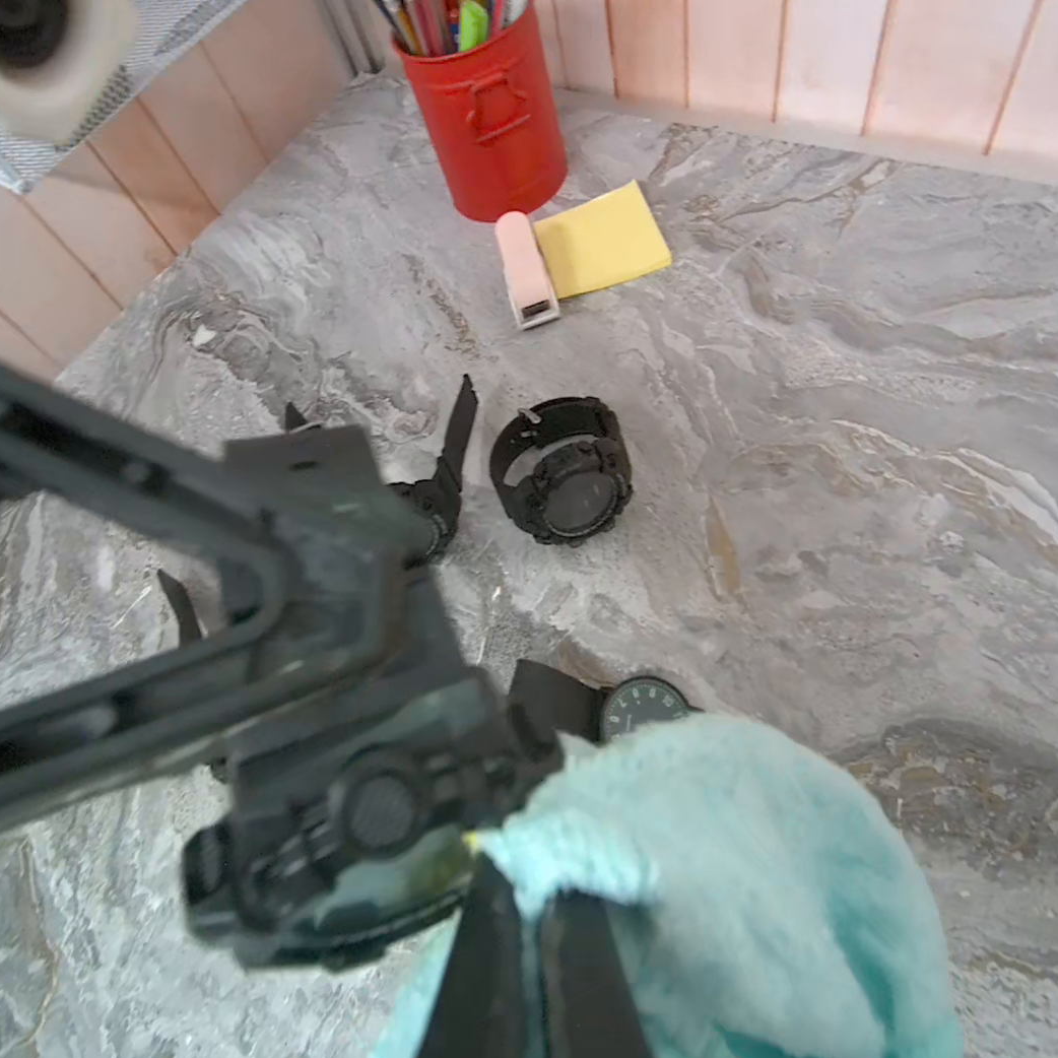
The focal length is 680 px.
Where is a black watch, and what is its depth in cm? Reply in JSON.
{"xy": [577, 489], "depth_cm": 33.0}
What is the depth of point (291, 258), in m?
0.55
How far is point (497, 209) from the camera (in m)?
0.50
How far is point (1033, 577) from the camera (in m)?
0.29
